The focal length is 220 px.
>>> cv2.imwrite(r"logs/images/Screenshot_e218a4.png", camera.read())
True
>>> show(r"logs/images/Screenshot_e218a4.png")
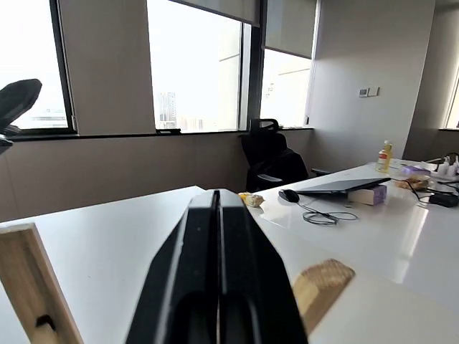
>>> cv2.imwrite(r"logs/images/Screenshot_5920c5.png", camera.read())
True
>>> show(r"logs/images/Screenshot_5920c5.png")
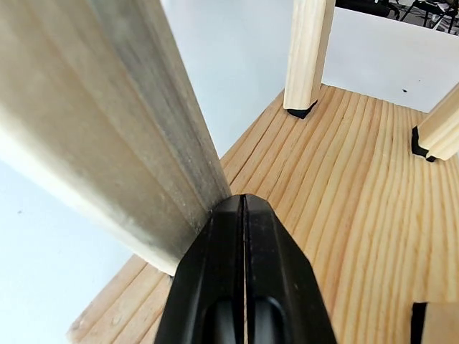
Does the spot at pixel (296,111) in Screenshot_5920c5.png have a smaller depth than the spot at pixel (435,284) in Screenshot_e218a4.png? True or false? true
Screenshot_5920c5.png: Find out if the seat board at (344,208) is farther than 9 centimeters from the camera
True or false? true
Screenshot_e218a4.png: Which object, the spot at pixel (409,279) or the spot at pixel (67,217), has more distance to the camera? the spot at pixel (67,217)
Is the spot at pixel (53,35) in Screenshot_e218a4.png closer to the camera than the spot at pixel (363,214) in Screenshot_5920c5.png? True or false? false
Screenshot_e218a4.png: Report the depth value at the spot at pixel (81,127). around 124.1 centimeters
